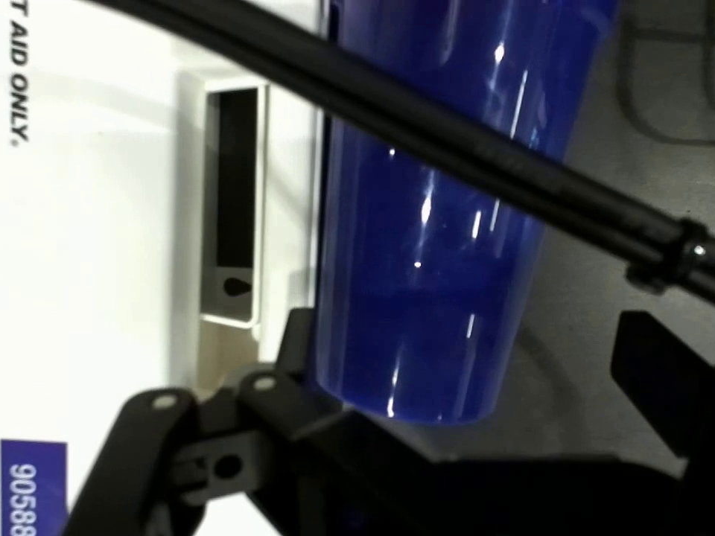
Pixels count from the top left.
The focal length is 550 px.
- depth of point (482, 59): 0.140m.
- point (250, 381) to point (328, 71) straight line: 0.064m.
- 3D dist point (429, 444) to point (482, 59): 0.152m.
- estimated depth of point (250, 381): 0.114m.
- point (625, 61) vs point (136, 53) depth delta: 0.048m.
